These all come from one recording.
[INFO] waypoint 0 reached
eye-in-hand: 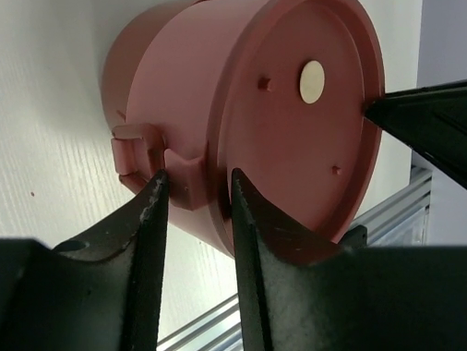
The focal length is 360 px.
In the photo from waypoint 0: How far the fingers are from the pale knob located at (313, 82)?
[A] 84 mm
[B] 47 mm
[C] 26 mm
[A] 84 mm
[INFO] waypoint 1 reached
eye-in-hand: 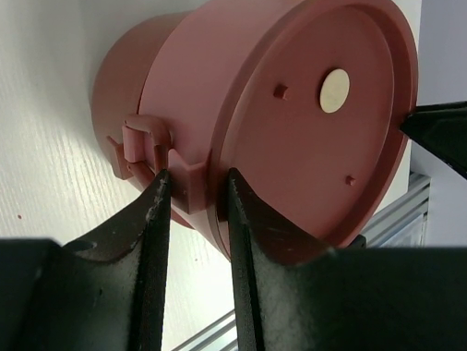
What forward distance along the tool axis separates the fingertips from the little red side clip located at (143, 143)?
17 mm
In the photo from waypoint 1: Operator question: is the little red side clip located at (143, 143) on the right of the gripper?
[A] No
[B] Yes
[A] No
